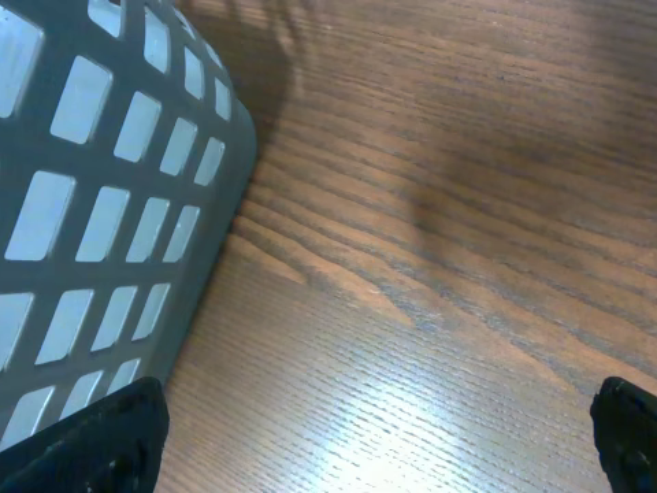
**Are my finger tips less than 20 centimeters off from the grey basket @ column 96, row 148?
1. Yes 2. No**
1.

